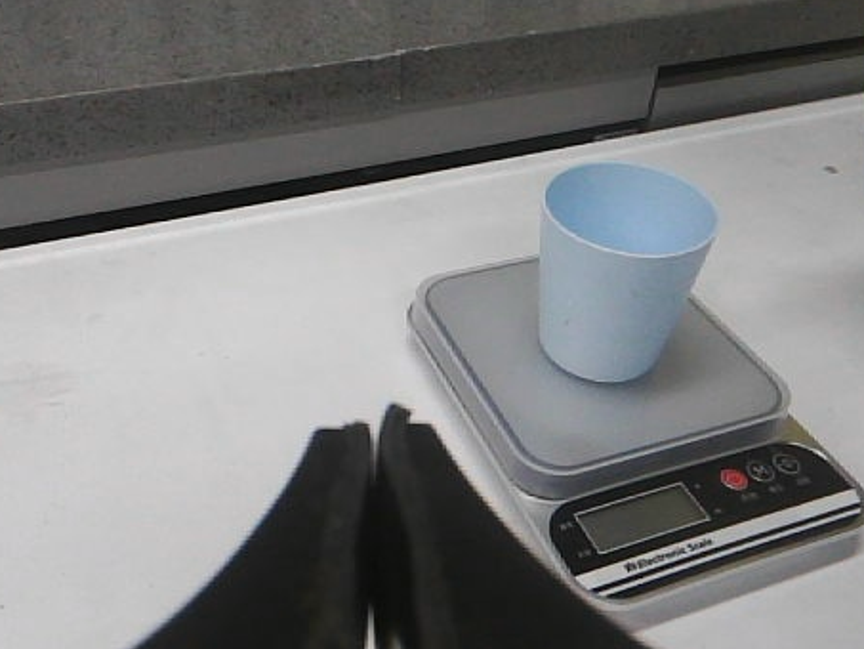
The longest side of the cup is approximately 101 mm.
The camera is separated from the cup by 388 mm.
The vector from the cup seen at (622, 272) to the scale seen at (639, 428) has a length of 77 mm.
The true width of the cup is 64 mm.
